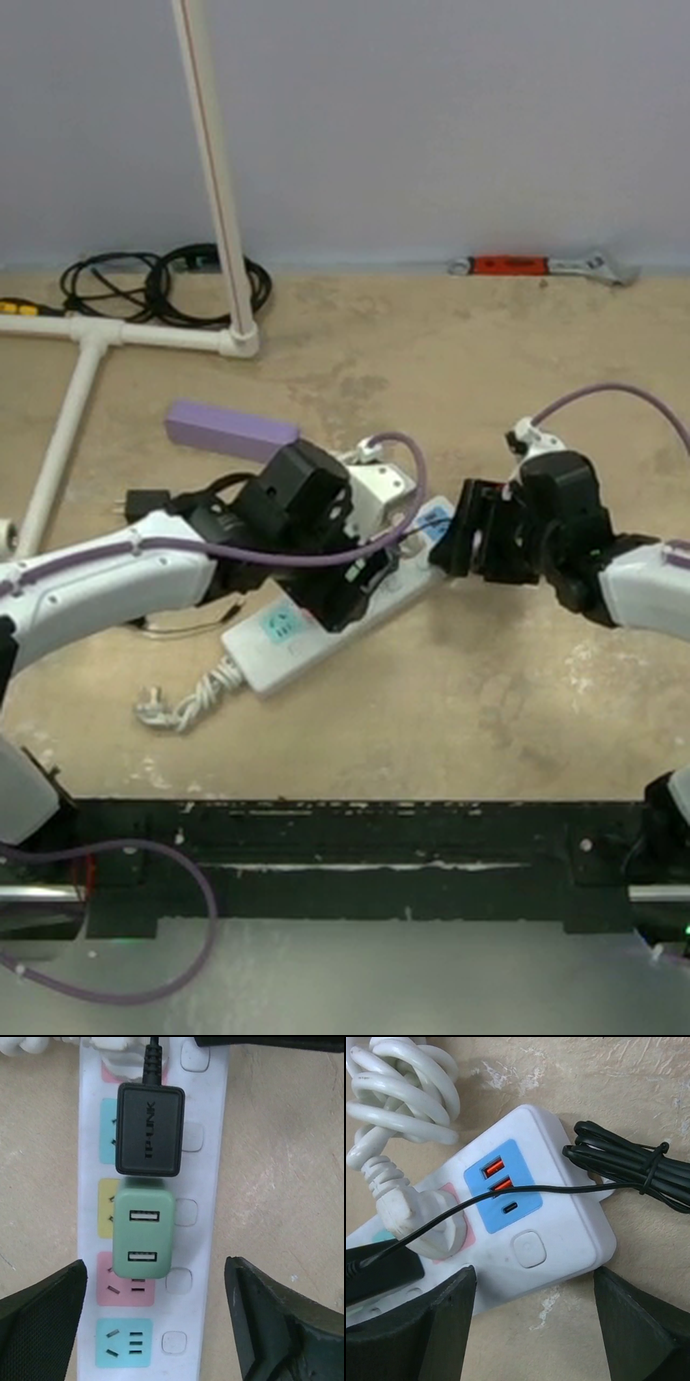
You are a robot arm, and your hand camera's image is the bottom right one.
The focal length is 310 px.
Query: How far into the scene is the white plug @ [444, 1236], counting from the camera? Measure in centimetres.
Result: 15.0 cm
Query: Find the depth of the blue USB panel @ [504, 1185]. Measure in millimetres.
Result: 145 mm
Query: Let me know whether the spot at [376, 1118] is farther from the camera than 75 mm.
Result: Yes
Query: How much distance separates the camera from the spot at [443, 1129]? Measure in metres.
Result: 0.149 m
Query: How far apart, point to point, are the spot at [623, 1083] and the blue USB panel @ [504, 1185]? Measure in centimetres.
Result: 7.3 cm
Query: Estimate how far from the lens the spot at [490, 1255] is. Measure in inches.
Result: 5.9 in
